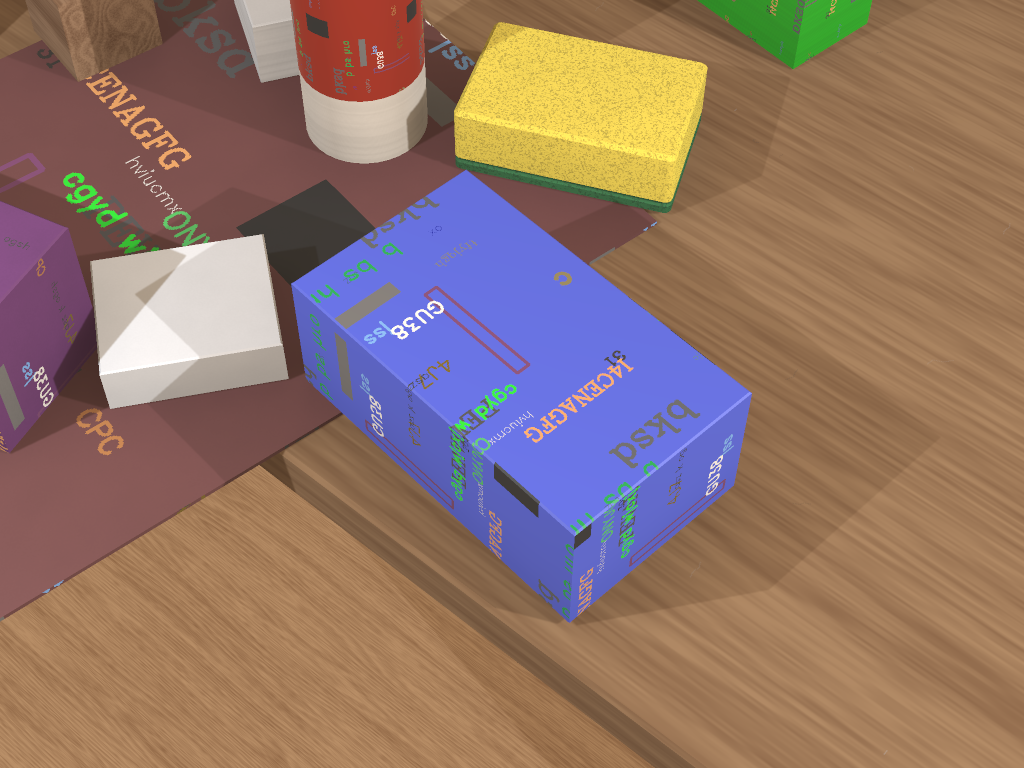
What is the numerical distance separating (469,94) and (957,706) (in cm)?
35.2

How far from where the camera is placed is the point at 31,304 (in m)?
0.666

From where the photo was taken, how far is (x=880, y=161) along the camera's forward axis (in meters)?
0.802

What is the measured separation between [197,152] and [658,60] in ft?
0.744

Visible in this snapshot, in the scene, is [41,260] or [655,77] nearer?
[41,260]

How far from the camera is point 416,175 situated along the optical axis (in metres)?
0.792

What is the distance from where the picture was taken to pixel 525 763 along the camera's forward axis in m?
1.379

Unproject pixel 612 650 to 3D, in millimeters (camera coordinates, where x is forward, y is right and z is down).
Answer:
(639, 39, 103)

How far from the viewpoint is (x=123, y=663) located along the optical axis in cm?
143.4

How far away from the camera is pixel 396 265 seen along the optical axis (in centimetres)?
67.1

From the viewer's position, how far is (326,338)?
670 millimetres

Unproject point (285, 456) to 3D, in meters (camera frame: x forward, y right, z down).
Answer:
(0.696, -0.096, 0.031)

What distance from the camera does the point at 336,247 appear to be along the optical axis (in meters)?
0.764

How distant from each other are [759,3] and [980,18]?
0.410 ft

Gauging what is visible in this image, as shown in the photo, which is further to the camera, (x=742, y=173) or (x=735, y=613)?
(x=742, y=173)

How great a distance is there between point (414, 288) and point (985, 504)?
25.1 centimetres

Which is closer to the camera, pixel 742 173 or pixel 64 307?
pixel 64 307
